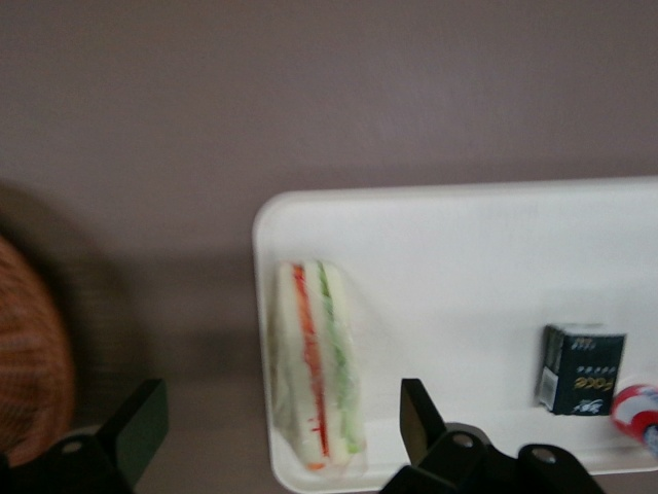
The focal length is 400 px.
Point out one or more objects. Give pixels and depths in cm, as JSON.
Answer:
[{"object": "sandwich", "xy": [317, 376], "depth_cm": 28.2}, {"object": "black box", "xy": [582, 368], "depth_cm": 32.7}, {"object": "cream tray", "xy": [463, 257], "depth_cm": 33.1}, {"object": "reddish-brown wicker basket", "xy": [32, 360], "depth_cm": 31.6}]

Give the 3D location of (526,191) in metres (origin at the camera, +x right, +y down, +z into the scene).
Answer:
(0.159, -0.049, 0.324)

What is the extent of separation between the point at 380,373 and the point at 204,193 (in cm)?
21.1

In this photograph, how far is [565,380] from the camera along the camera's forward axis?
0.328 m

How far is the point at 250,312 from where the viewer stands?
13.19 inches

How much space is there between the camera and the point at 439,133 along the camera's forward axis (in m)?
0.315

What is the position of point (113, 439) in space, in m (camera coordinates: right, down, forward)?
(-0.061, 0.052, 0.110)

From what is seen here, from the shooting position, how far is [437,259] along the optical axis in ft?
1.084

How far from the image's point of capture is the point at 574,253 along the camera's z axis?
13.15 inches

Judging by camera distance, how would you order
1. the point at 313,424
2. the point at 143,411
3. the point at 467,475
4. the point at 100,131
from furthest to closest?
the point at 100,131 → the point at 313,424 → the point at 143,411 → the point at 467,475

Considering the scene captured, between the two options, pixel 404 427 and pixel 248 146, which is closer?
pixel 404 427

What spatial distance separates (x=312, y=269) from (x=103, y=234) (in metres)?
0.169

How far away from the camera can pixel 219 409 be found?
1.142ft

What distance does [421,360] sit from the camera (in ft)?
1.134

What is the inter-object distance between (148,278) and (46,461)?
245 millimetres

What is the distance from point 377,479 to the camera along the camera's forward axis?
363 millimetres

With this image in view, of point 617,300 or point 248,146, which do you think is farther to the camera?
point 617,300

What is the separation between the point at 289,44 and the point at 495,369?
1.043ft
